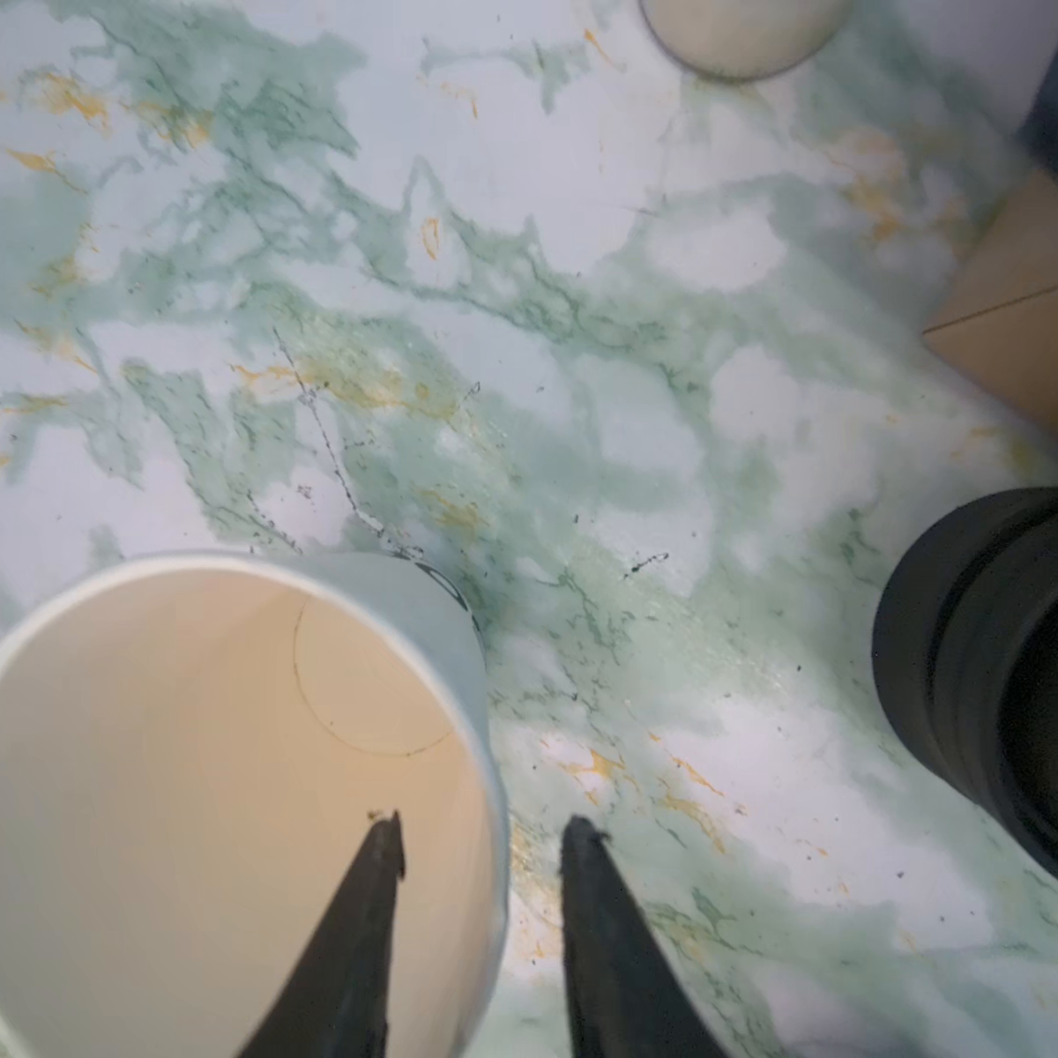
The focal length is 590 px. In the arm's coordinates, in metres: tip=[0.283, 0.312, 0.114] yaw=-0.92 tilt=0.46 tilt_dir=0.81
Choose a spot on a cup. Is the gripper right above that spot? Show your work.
Cup: at (91, 912)
Going straight down, the gripper lands at: (469, 849)
Offset right in the image: about -0.069 m
Offset up in the image: about -0.016 m
Image right, in the arm's axes = (cos(yaw), sin(yaw)) = (cos(-0.92), sin(-0.92)) = (0.606, -0.796)
Image up, in the arm's axes = (-sin(yaw), cos(yaw)) = (0.796, 0.606)
Move = offset right * image right + offset up * image up = -0.069 * (0.606, -0.796) + (-0.016) * (0.796, 0.606) = (-0.055, 0.045) m
Target = tip + move = (0.283, 0.312) + (-0.055, 0.045) = (0.228, 0.357) m
Distance to move = sqrt((-0.055)^2 + 0.045^2) = 0.071 m
Lined up (within 0.02 m)? 0.071 >= 0.02, so no
